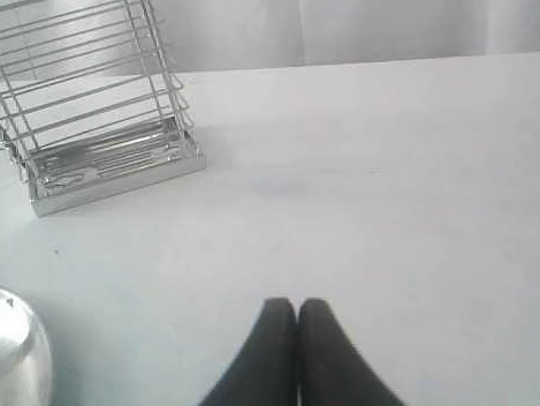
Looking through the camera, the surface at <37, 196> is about 19.3 inches away.
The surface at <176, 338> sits 14.0 inches from the camera.
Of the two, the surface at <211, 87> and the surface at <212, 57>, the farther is the surface at <212, 57>.
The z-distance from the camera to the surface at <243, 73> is 28.4 inches.
